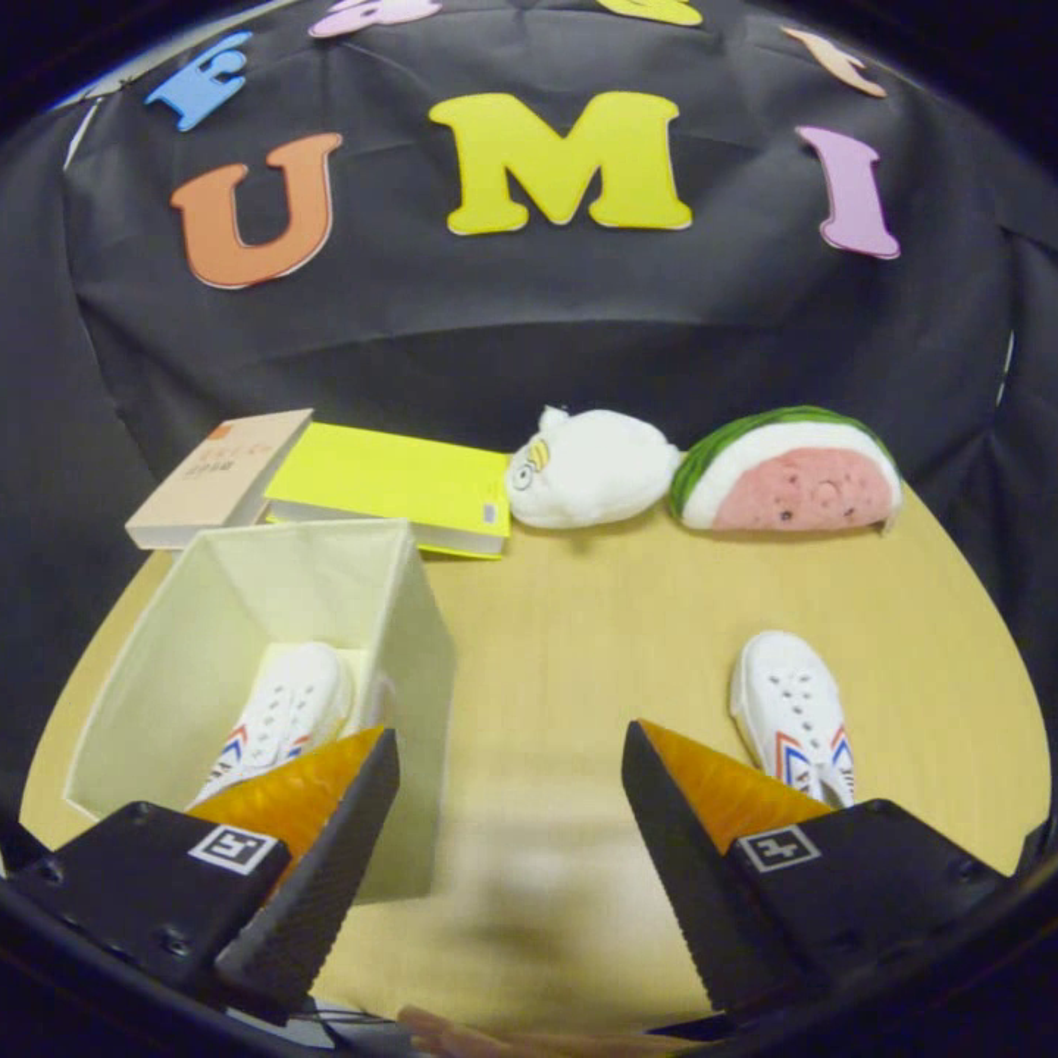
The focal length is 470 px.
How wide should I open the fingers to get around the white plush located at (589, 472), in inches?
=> 7.2
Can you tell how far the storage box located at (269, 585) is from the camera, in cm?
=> 35.4
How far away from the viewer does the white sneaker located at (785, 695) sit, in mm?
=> 302
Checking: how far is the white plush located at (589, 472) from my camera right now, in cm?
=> 47.4
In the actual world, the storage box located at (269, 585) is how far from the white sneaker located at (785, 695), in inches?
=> 16.7
